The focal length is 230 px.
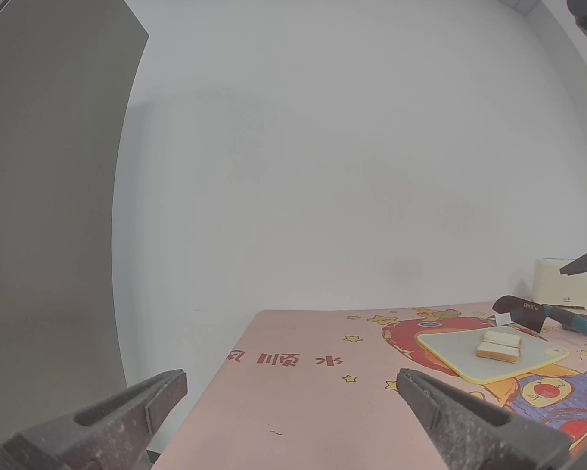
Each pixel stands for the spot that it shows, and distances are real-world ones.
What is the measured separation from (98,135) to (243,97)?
1.567ft

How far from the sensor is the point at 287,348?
0.37 meters

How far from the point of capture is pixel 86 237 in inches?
15.82

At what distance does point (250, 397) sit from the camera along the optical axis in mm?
223

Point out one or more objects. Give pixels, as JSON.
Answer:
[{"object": "bread", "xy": [498, 350]}]

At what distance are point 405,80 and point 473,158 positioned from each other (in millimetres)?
390

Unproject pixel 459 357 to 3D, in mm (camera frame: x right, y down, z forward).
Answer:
(274, 190, 283)

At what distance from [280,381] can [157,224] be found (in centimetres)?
64.0

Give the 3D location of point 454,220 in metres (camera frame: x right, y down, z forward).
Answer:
(0.554, -0.062, 0.687)

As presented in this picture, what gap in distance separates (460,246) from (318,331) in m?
0.59

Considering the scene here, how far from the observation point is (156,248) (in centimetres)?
66.7

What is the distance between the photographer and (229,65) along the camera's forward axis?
2.413 feet

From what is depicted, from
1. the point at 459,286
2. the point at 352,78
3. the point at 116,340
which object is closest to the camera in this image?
the point at 116,340

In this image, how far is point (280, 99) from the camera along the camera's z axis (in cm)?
72.0

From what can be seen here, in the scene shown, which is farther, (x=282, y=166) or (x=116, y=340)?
(x=282, y=166)

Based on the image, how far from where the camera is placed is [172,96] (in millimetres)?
722

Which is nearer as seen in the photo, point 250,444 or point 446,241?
point 250,444

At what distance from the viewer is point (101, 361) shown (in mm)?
390
